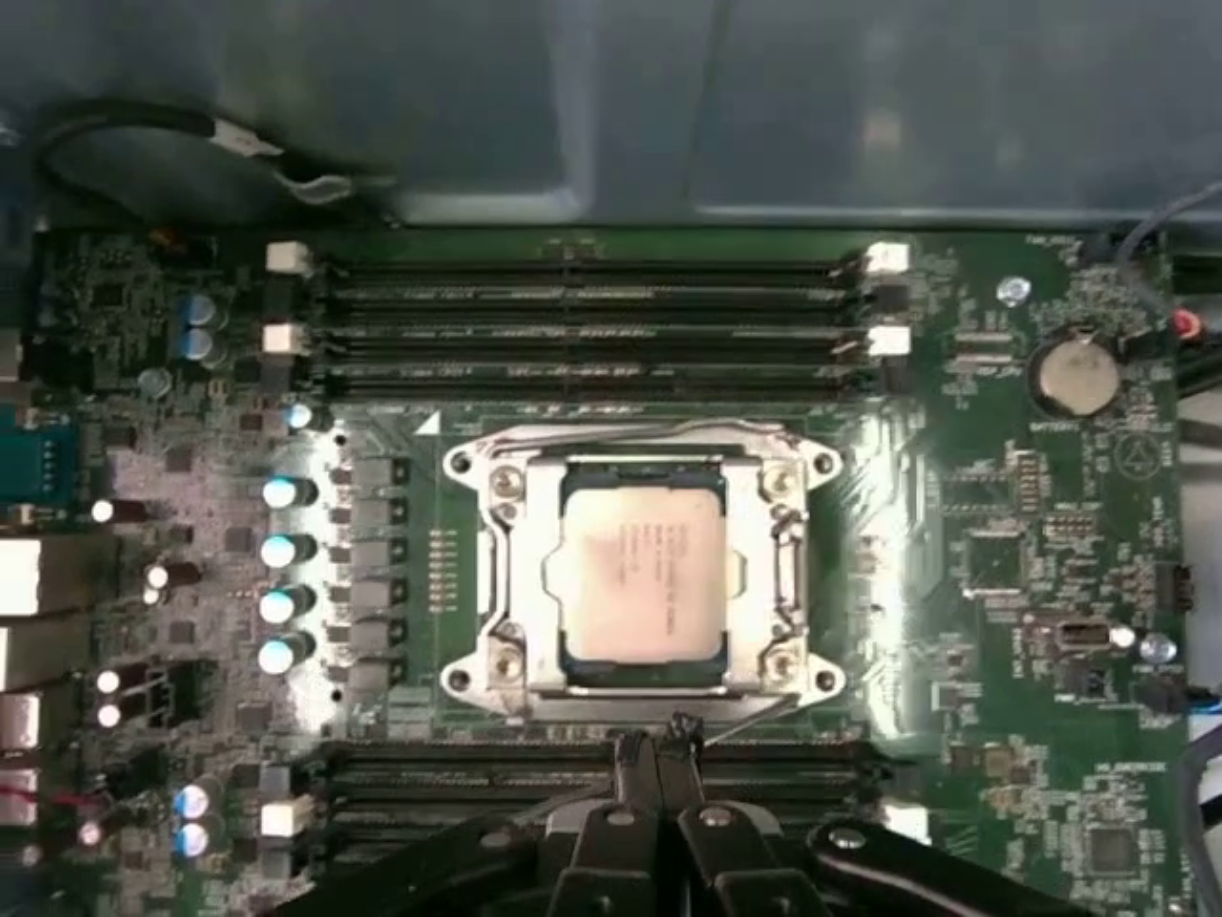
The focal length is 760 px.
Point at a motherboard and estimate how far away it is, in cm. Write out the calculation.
Location: (392, 516)
Edge pixels: (594, 229), (595, 781)
Size in the image = √((595 - 594)² + (781 - 229)²) = 552 px
Real size ≈ 14.3 cm
Depth = focal length × real size / size in the image = 760 × 14.3 / 552 = 19.7 cm
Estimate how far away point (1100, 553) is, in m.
0.20
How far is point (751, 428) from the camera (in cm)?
19.7
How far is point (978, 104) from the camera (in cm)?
14.5
